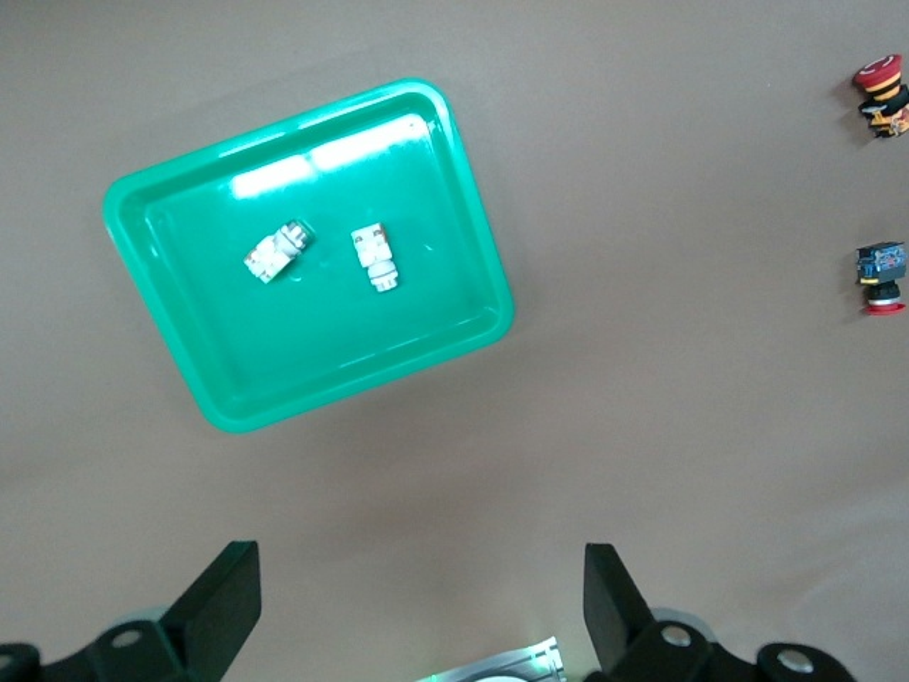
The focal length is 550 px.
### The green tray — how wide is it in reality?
33.1 centimetres

